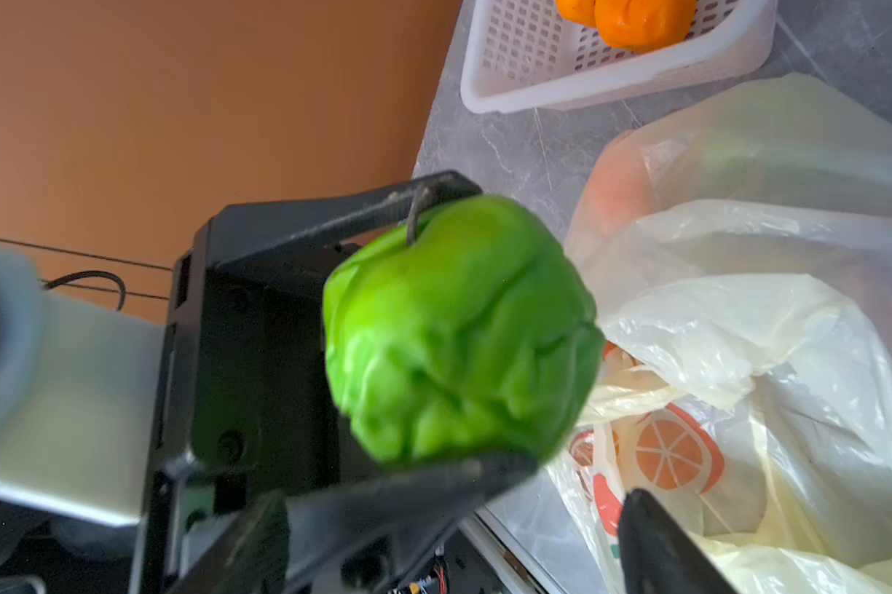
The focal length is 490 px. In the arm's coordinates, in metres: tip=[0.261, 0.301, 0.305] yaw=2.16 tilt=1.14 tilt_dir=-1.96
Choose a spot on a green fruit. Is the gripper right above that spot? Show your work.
Green fruit: at (464, 341)
Spot straight below the gripper: (483, 515)
Error right in the image ~ 0.006 m (as if seen from straight overhead; perspective puts the point's pixel left of the landing spot)
Error up in the image ~ 0.030 m
Image right, in the arm's axes = (cos(yaw), sin(yaw)) = (cos(2.16), sin(2.16)) = (-0.556, 0.831)
Image up, in the arm's axes = (-sin(yaw), cos(yaw)) = (-0.831, -0.556)
Move = error right * image right + error up * image up = 0.006 * (-0.556, 0.831) + 0.030 * (-0.831, -0.556) = (-0.028, -0.012) m
Goal = tip + move = (0.261, 0.301) + (-0.028, -0.012) = (0.233, 0.289) m
Length of the move = sqrt((-0.028)**2 + (-0.012)**2) = 0.030 m
Lined up (within 0.02 m)? 0.030 >= 0.02, so no
